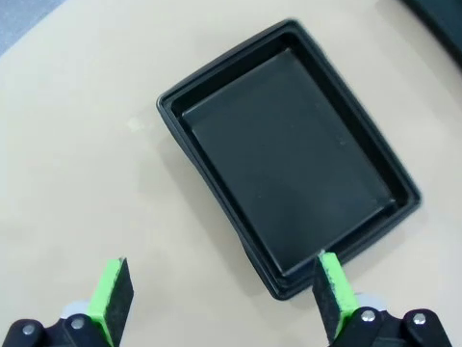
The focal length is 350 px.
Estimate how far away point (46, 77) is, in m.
0.331
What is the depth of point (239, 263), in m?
0.277
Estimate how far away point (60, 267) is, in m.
0.292
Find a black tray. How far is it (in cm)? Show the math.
Position in the image: (300, 170)
Opposite edges: (223, 55), (353, 256)
Size in pixels = sqrt((353 - 223)**2 + (256 - 55)**2) = 239 px
Real size ~ 18.7 cm
Distance from the camera = focal length * real size / size in pixels = 350 * 18.7 / 239 = 27.4 cm
